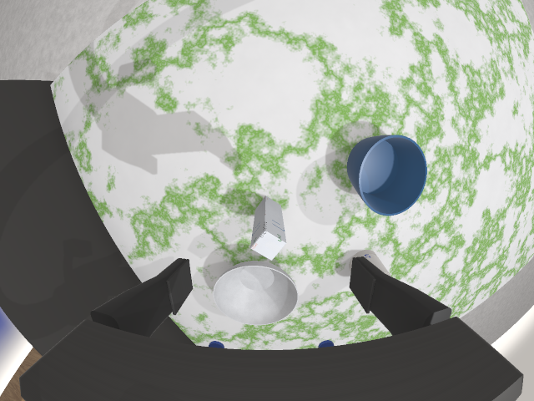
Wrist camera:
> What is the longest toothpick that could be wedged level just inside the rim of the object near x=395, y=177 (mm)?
107
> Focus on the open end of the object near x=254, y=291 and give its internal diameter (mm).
141
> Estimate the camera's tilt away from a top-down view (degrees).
20
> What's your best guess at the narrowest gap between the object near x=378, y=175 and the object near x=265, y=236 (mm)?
109
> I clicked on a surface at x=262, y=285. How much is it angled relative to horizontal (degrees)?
1
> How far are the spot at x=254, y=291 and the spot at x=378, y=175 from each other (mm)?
310
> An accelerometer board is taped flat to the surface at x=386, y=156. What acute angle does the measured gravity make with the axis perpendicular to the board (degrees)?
0
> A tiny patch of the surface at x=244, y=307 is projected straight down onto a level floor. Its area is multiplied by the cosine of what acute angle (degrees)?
54
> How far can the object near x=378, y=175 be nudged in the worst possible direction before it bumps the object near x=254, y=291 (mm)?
159
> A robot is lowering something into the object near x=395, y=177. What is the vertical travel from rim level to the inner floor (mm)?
67
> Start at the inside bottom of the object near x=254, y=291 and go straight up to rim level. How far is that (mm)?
57
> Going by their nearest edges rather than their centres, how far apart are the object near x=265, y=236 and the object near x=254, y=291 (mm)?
52
